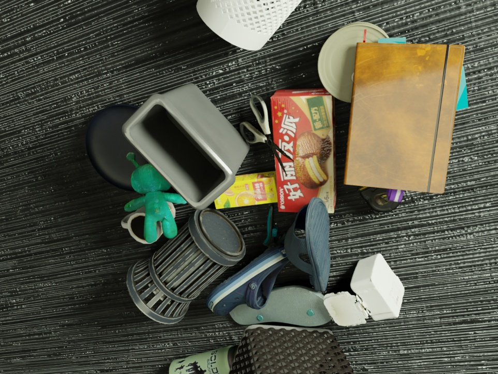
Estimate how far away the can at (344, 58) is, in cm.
81.9
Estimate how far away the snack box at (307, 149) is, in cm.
91.5
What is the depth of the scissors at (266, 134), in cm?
90.0
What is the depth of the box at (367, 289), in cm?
98.3
